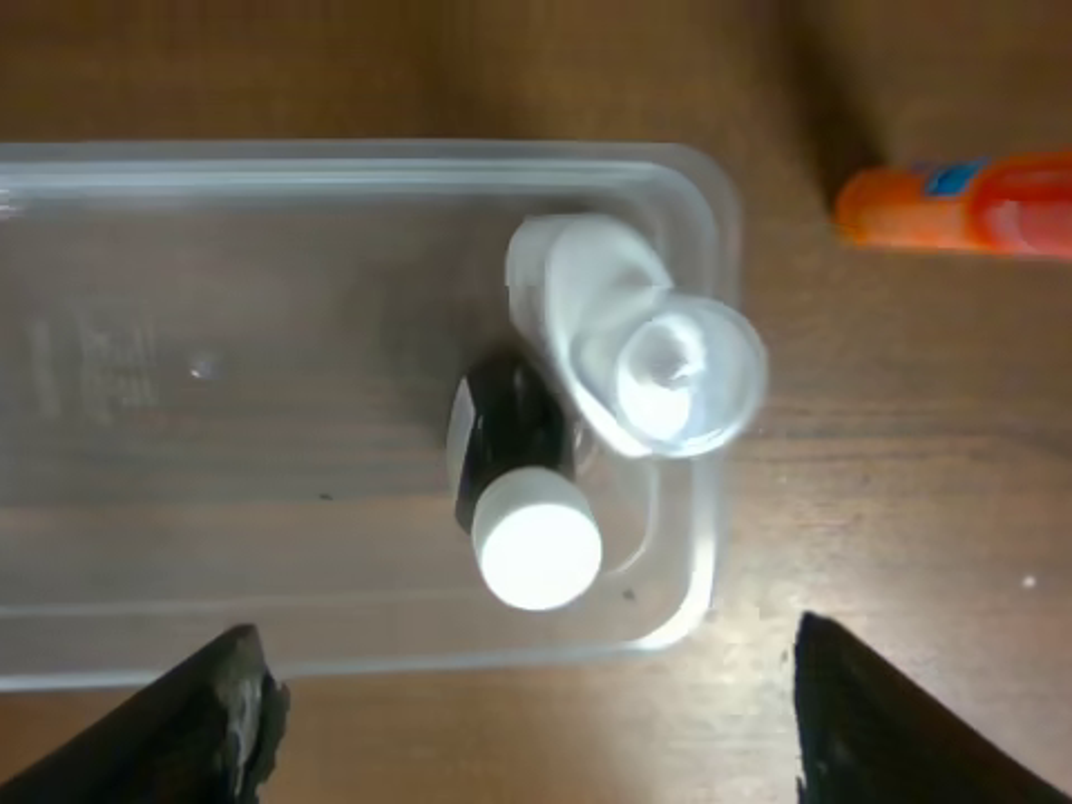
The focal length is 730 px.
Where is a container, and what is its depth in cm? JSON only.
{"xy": [139, 345], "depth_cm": 26.5}
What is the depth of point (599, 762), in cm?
32.7
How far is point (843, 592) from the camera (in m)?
0.315
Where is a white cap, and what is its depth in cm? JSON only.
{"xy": [537, 528], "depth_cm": 17.9}
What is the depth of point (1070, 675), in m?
0.336
